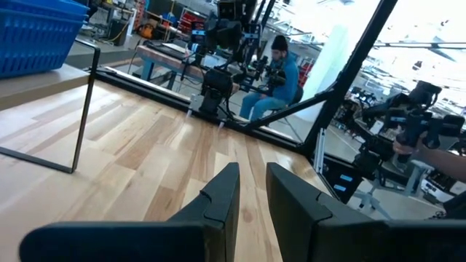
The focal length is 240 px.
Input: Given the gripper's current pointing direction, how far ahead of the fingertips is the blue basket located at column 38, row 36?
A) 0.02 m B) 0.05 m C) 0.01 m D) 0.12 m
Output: D
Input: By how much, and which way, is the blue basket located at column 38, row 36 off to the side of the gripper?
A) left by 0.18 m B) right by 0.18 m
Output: A
